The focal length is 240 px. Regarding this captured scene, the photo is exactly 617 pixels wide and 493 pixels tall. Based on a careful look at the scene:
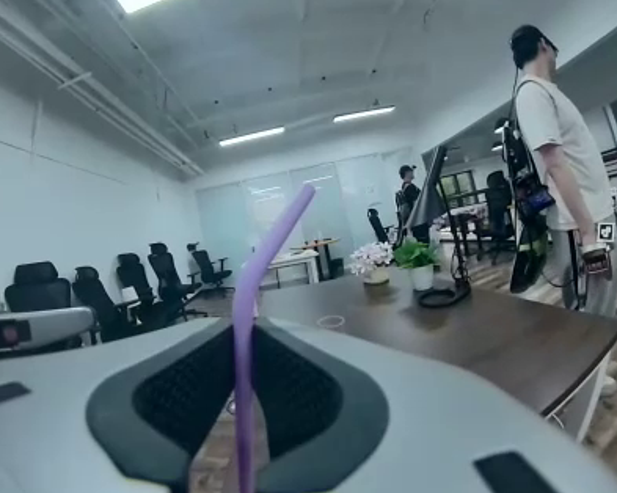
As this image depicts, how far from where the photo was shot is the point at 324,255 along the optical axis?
15.807 feet

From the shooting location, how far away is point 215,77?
3.008 meters

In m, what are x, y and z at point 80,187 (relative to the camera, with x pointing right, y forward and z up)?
(-2.439, 1.769, 0.569)

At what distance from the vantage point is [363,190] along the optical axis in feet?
16.873

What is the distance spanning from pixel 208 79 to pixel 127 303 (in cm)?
349.1

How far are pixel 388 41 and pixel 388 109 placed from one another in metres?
1.187

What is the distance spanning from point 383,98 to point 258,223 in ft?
13.221

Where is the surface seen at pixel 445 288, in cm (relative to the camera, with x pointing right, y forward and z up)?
(52.4, 89.7, -16.6)

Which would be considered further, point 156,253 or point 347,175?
point 347,175

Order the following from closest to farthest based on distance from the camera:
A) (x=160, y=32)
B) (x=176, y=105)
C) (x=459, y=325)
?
(x=459, y=325)
(x=160, y=32)
(x=176, y=105)

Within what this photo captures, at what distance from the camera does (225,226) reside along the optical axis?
4930 mm

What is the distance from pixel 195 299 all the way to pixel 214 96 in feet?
12.944

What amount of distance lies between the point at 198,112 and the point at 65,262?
12.204ft

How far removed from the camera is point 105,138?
86.82 inches

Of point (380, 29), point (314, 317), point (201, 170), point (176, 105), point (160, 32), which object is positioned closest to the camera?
point (314, 317)

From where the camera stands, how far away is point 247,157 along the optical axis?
4883 millimetres

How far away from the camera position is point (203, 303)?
4012mm

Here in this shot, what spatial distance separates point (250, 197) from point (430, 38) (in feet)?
15.243

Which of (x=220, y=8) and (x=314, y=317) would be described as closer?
(x=314, y=317)

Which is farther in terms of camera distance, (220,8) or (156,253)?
(156,253)

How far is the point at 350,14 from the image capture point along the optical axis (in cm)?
240.5

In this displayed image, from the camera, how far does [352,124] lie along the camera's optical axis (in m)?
5.045

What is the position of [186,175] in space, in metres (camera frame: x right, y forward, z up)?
(-2.818, 4.829, 1.637)
